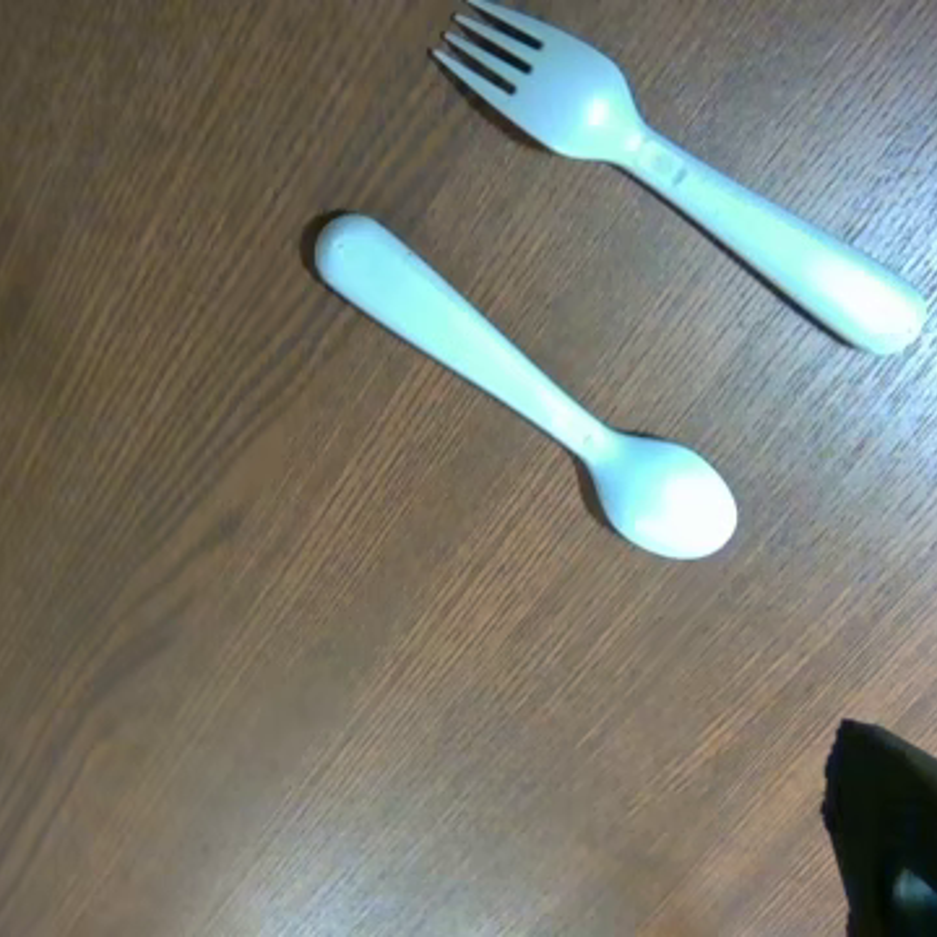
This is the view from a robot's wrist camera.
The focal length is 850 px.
tool tip to the white utensil at pixel x=665, y=495 along axis: 160 mm
finger-to-fork gap: 186 mm
the white utensil at pixel x=665, y=495 horizontal side vs hand: right
